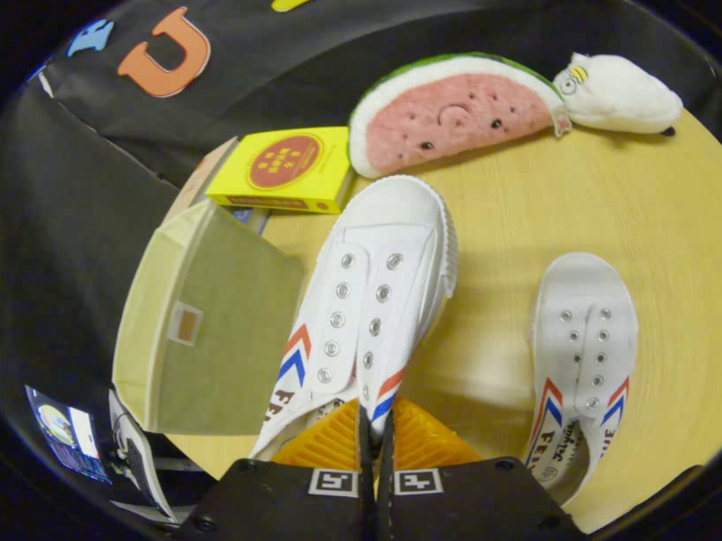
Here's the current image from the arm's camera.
Q1. dist point (541, 151) to point (489, 85)? In mm, please. Digits only.
A1. 120

Q2. camera to point (541, 151) distance pls
In mm, please. Digits only.
A2. 276

Q3. What distance is point (268, 232) from the camera at? In mm, please. Digits only.
A3. 471

Q4. Which is nearer in depth, point (198, 244) or point (185, 157)?
A4. point (198, 244)

Q5. At what distance from the camera does point (472, 376) appear? In mm, please. Digits only.
A5. 212

Q6. Give me the depth of point (489, 85). In mm, please. Digits only.
A6. 224

Q7. How far are point (268, 232) and point (185, 157) from each other? In mm, please. Digits only.
A7. 552

Q8. Judging from the image, how far is point (516, 168) from point (198, 244)? In mm, please. Digits only.
A8. 368

